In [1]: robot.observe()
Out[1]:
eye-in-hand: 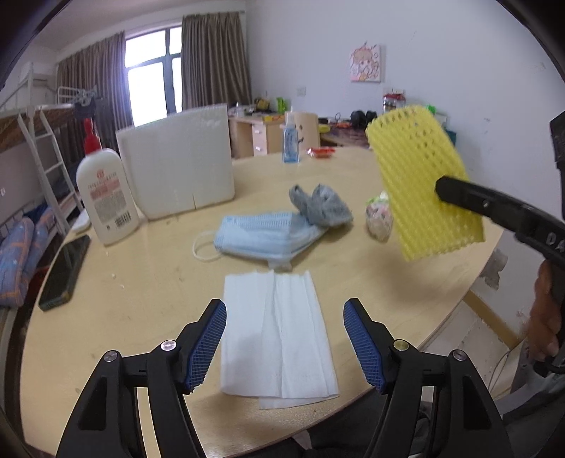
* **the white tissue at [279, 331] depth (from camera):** 166mm
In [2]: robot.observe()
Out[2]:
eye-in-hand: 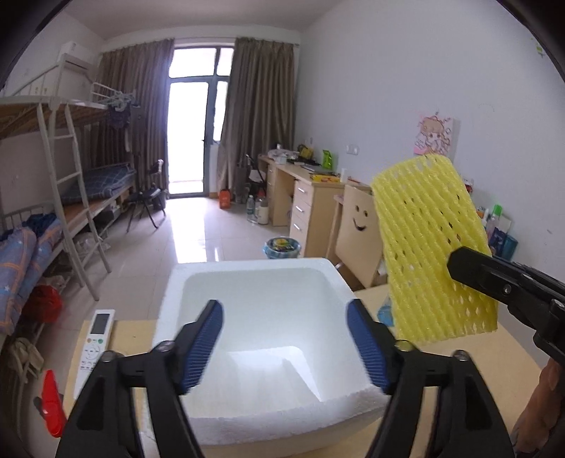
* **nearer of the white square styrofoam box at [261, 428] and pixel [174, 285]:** the white square styrofoam box at [261, 428]
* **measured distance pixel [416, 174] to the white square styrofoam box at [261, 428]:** 164mm
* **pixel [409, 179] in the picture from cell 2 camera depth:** 105mm
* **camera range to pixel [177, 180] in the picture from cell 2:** 3152mm
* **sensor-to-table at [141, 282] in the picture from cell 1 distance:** 210mm
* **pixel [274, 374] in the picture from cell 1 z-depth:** 137mm
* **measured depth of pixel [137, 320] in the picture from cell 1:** 168mm
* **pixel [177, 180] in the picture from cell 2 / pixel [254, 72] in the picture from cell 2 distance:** 2136mm
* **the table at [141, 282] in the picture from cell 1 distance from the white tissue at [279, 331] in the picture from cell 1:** 169mm
